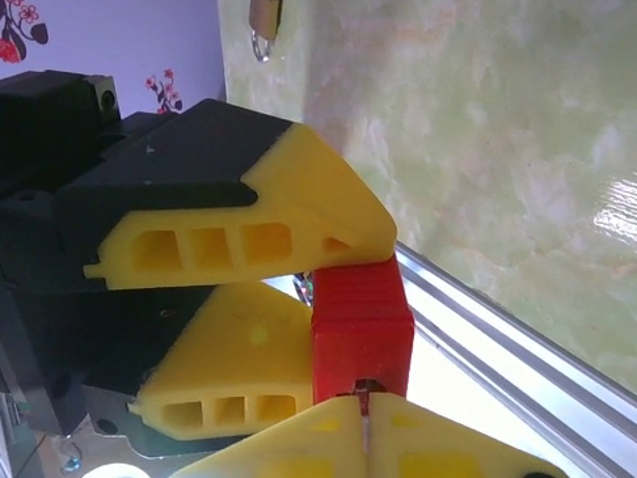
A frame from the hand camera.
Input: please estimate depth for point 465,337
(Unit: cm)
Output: About 33.9 centimeters
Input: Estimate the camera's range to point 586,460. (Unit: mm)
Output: About 270 millimeters
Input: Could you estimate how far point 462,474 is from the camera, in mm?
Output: About 71 millimeters
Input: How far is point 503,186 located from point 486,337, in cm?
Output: About 10.2 centimeters
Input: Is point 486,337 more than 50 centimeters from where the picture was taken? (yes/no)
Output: No
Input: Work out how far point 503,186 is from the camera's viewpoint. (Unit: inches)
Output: About 10.8 inches
